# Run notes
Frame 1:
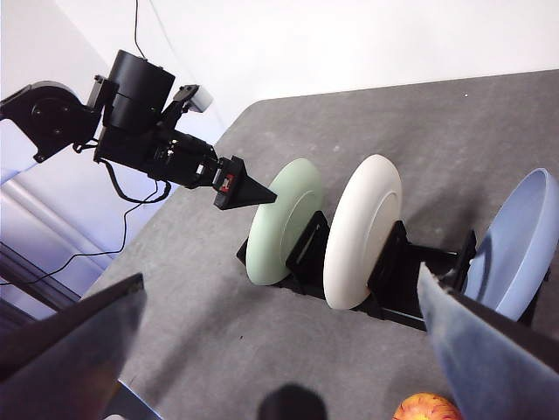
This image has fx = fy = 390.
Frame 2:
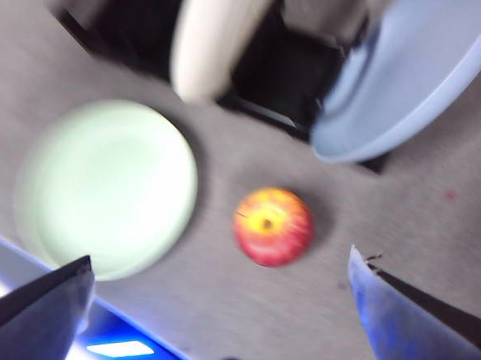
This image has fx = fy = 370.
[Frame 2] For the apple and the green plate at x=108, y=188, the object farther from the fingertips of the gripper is the green plate.
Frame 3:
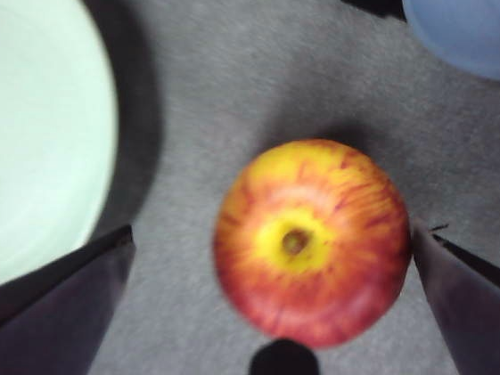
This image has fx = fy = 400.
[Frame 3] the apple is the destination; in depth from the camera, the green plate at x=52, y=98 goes closer
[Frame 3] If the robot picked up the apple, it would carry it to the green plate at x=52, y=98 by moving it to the left in the frame.
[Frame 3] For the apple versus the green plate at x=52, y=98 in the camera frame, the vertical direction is down.
